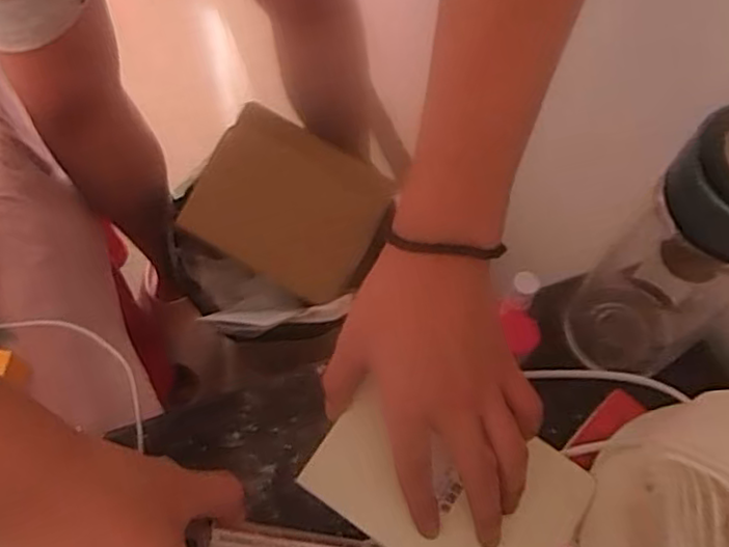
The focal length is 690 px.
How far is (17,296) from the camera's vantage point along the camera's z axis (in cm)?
48.2

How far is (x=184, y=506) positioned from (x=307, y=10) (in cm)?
46.5

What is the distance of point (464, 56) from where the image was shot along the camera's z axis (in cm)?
32.1

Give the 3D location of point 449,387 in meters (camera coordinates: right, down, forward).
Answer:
(0.041, 0.057, 0.352)

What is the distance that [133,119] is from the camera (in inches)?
26.08

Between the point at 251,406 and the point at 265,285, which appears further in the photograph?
the point at 265,285

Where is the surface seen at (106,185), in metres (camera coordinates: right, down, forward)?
(-0.261, -0.089, 0.675)

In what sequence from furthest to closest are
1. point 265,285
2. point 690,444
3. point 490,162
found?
point 265,285, point 490,162, point 690,444

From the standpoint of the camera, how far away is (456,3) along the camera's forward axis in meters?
0.32

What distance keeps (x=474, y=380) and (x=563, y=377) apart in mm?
149

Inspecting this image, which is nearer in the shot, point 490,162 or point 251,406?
point 490,162

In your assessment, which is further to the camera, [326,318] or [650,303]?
[326,318]

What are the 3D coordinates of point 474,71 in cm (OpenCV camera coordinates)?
(4.8, -9.1, 32.0)

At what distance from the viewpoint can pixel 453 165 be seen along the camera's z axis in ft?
1.10

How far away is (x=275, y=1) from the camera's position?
63.3 centimetres

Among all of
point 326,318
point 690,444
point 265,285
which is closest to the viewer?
point 690,444

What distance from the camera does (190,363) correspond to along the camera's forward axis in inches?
35.38

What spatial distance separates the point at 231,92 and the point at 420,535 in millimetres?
2269

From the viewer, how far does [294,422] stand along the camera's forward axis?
0.47 m

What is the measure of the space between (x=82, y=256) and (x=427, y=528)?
1.321 ft

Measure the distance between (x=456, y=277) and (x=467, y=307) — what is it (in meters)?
0.02

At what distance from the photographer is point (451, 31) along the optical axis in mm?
323

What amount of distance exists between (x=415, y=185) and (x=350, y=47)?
1.092ft
